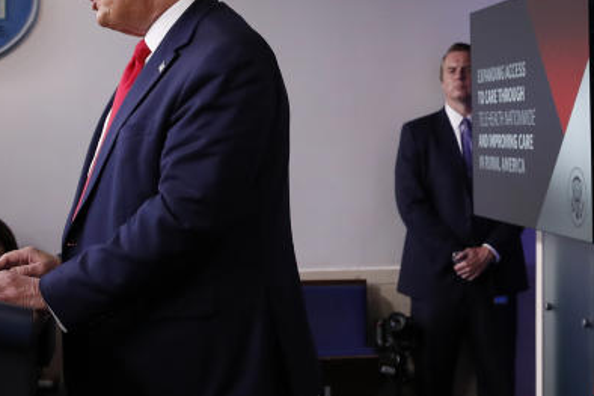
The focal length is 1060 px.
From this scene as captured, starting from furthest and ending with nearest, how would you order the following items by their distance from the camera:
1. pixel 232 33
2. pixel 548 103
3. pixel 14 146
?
1. pixel 14 146
2. pixel 548 103
3. pixel 232 33

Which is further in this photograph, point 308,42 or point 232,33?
point 308,42

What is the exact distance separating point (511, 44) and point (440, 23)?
1.52 meters

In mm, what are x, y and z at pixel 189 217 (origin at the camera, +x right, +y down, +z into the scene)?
(-174, 31, 1749)

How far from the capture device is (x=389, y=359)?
4070mm

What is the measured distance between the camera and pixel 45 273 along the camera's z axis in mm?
1797

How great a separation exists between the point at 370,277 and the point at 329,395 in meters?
0.63

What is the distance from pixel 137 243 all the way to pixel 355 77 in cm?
282

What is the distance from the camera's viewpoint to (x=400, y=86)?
4483 mm

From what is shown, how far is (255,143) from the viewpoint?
6.05ft

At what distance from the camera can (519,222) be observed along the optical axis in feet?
9.88

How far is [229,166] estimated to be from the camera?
1792 mm

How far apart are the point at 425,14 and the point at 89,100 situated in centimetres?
144

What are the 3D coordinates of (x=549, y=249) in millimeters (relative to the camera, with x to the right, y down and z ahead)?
(767, 156, 3172)

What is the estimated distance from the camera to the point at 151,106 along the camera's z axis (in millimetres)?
1897

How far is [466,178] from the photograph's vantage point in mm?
4077

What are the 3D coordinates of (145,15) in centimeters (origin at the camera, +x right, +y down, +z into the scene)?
(-29, -35, 205)

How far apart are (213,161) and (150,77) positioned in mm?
251

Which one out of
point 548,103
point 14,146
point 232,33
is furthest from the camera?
point 14,146

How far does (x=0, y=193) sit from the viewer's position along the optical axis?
4301 millimetres

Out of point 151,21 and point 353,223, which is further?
point 353,223

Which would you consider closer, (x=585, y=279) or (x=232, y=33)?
(x=232, y=33)

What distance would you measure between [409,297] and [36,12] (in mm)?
1863
